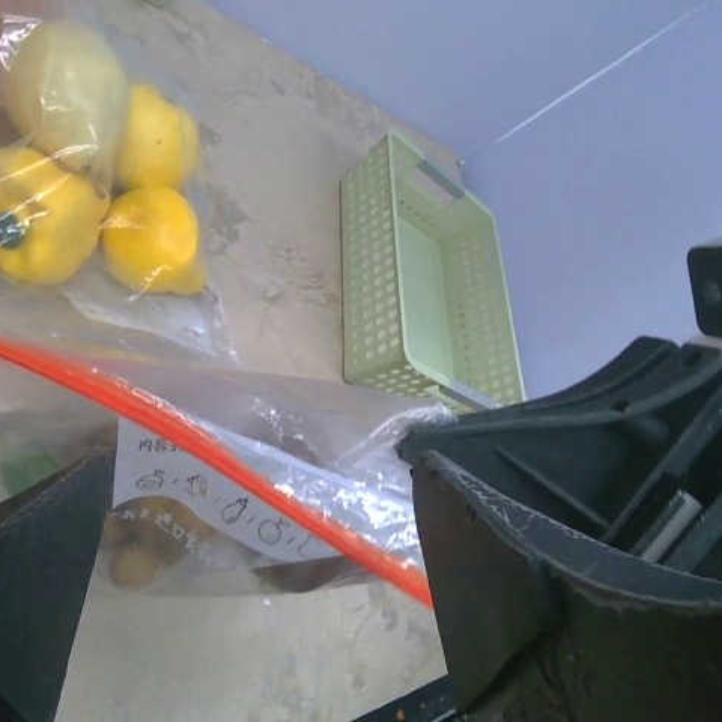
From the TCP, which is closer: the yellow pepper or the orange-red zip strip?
orange-red zip strip

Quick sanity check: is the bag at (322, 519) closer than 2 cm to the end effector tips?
No.

